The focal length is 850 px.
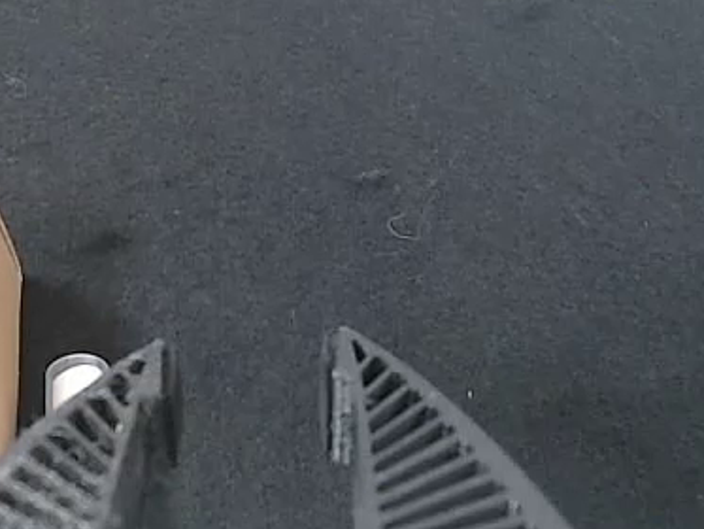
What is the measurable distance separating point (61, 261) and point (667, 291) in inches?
7.29

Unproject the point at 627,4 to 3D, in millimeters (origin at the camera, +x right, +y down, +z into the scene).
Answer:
(107, -102, 349)

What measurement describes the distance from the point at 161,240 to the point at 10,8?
13.9 centimetres

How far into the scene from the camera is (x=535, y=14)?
0.343 m

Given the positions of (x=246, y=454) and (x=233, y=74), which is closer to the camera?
(x=246, y=454)

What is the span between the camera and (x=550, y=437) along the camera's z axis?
23.7 centimetres

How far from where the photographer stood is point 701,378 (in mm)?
251

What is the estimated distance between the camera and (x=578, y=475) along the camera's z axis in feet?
0.759

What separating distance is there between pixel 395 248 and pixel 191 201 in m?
0.069

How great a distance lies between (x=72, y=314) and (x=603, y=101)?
19.9 centimetres

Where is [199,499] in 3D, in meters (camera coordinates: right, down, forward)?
(-0.040, 0.061, 0.220)

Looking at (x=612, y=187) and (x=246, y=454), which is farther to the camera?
(x=612, y=187)

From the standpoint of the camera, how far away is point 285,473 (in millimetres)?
226

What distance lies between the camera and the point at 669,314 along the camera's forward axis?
26.3 cm

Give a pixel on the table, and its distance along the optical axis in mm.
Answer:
(576, 97), 316 mm

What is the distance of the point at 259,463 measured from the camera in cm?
22.7

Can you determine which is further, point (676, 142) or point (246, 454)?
point (676, 142)

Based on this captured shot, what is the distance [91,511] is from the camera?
0.097 m
